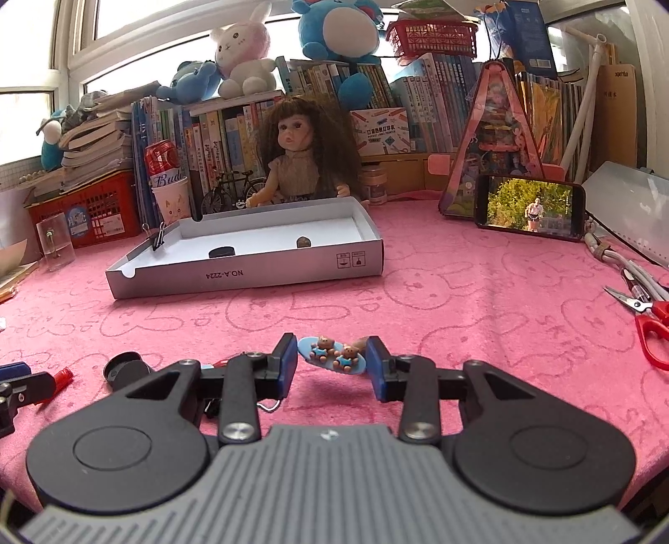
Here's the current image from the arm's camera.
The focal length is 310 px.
Which is closer to the camera if you compare the spot at (242, 200) and the spot at (335, 320)? Tell me briefly. The spot at (335, 320) is closest.
Which is at less depth: the spot at (348, 324) or the spot at (70, 263)? Tell me briefly. The spot at (348, 324) sits closer.
Can you measure the spot at (348, 324) to the spot at (70, 263), in centimeters? Tell me briefly. I'd say 59.7 cm.
Please give distance of the spot at (242, 200) from the spot at (313, 114). Give it in centimeters. Tell me briefly. About 24.5 cm.
